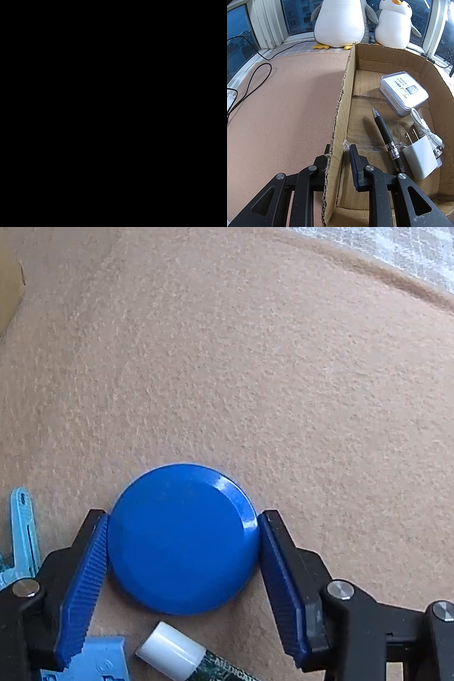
<question>Distance, the clip @ x=23, y=534 to the round blue disc @ x=183, y=547? Use centimeters. Reply in plain English.</question>
<answer>It's about 6 cm.</answer>
<question>Give the depth of the round blue disc @ x=183, y=547 relative to the camera. Use centimeters. Reply in plain English.</question>
<answer>The camera is 11 cm from the round blue disc @ x=183, y=547.</answer>
<question>How far from point x=312, y=312 is point x=216, y=654? Use centimeters. Reply in plain English.</question>
<answer>Around 15 cm, point to point.</answer>
